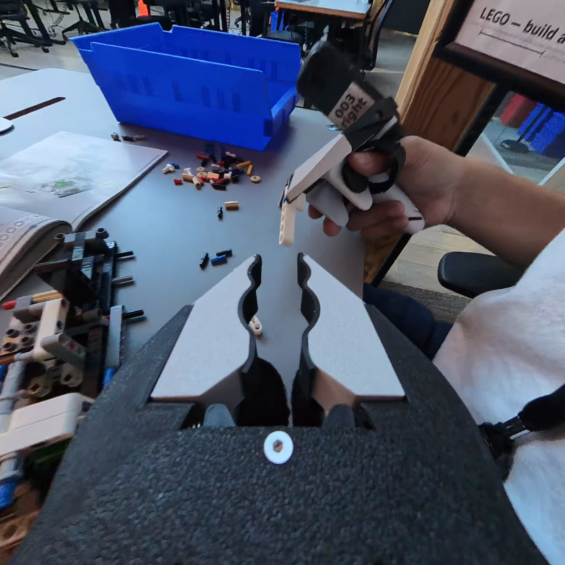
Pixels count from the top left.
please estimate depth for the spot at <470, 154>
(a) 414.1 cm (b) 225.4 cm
b
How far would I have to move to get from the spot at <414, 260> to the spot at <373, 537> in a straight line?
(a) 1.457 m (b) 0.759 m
a
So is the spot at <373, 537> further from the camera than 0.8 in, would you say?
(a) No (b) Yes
b
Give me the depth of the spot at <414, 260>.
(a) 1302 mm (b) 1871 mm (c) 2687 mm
a
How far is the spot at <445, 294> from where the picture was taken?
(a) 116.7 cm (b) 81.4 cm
a
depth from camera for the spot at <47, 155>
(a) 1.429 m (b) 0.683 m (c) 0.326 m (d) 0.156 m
c
